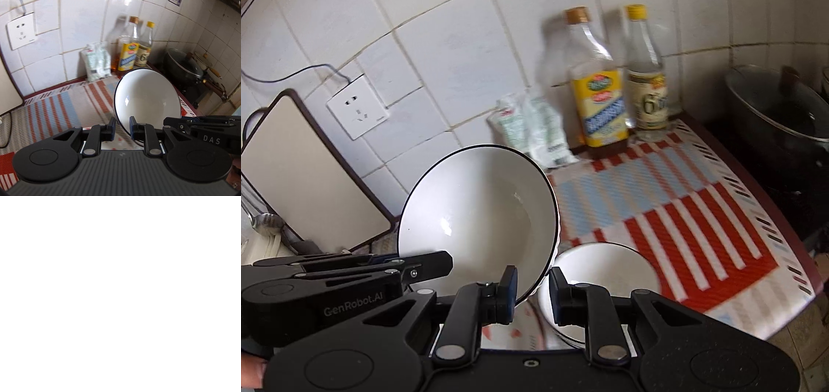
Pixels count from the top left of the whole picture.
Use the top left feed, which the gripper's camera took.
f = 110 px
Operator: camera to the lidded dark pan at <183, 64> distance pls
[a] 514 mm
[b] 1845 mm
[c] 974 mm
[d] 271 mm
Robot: a
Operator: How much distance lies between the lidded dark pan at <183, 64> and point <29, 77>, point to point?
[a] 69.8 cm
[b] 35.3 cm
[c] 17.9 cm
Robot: a
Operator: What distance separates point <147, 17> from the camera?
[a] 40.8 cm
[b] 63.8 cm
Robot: a
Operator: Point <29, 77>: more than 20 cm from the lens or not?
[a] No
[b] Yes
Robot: b
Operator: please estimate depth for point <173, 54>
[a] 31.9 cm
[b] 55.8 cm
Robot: b
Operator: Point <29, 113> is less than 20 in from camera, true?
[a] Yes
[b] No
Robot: a
